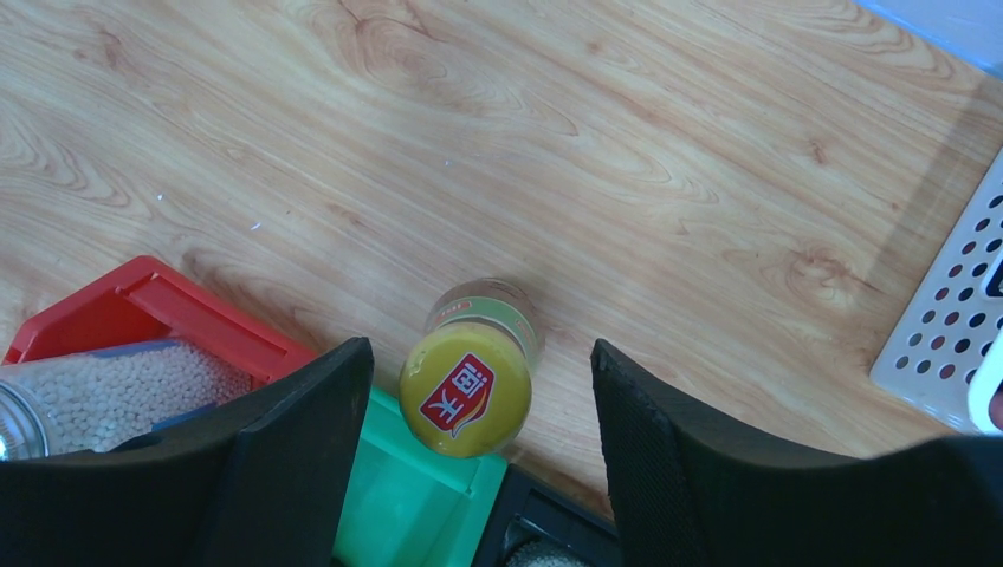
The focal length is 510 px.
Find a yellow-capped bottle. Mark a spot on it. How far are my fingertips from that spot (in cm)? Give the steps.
Where the fingertips would meet: at (476, 347), depth: about 14.9 cm
Yellow-capped bottle: at (468, 369), depth: about 12.2 cm
Ahead = object depth - fingertip depth = 12.2 - 14.9 = -2.7 cm
Right of the fingertips: about -0.1 cm
Down from the fingertips: about 0.2 cm
Straight-line distance = sqrt(ahead^2 + right^2 + down^2) = sqrt((-2.7)^2 + (-0.1)^2 + 0.2^2) = 2.7 cm
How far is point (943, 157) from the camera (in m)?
0.302
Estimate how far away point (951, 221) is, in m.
0.303
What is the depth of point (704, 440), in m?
0.073
